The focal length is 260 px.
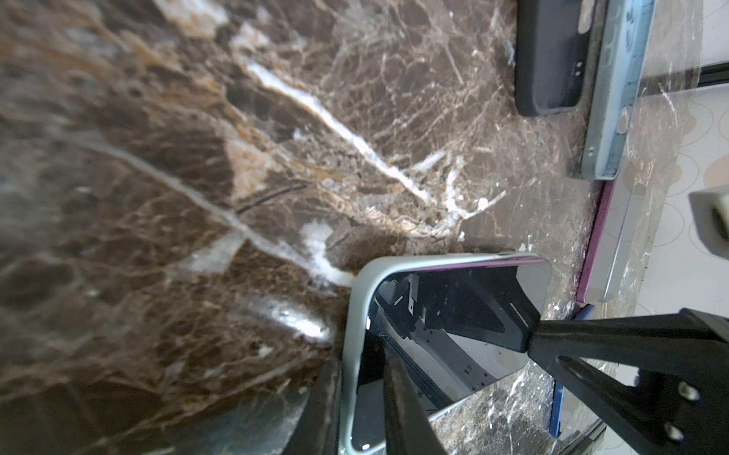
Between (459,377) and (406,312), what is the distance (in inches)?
2.21

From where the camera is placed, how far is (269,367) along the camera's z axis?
83mm

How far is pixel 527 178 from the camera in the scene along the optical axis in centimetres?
16.4

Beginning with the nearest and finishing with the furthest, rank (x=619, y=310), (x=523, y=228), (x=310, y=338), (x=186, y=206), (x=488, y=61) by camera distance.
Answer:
(x=186, y=206), (x=310, y=338), (x=488, y=61), (x=523, y=228), (x=619, y=310)

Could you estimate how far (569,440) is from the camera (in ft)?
1.222

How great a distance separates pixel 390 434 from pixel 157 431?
0.062 meters

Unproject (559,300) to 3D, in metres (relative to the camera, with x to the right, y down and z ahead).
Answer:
(0.186, 0.065, 0.240)

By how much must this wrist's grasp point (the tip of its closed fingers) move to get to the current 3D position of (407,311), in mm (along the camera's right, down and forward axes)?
(19, -21, 3)

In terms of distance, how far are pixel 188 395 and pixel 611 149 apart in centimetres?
35.7

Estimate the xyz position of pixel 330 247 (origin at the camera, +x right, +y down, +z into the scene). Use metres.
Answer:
(-0.011, 0.007, 0.089)

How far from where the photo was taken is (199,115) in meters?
0.061

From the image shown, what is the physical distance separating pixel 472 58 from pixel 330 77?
2.94 inches

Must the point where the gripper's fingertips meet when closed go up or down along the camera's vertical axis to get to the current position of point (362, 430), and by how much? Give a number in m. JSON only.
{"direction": "down", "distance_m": 0.018}

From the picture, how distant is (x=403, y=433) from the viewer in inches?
2.42

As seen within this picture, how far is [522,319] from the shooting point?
6.06 inches

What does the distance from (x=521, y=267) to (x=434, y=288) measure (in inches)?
2.76

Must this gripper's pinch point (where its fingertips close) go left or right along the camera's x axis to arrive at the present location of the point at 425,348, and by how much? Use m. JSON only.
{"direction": "right", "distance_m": 0.027}

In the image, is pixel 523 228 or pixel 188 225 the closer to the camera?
pixel 188 225

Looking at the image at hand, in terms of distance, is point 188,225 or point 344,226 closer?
point 188,225

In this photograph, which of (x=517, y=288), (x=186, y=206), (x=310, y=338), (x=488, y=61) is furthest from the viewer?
(x=517, y=288)

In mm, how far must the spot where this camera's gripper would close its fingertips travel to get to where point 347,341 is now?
14

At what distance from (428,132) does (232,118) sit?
0.074m

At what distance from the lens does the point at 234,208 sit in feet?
0.227

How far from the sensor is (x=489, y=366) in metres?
0.141

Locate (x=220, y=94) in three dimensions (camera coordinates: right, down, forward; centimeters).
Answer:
(-3.5, -3.1, 6.3)

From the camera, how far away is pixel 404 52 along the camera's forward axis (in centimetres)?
9.3

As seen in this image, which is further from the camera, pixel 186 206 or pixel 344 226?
pixel 344 226
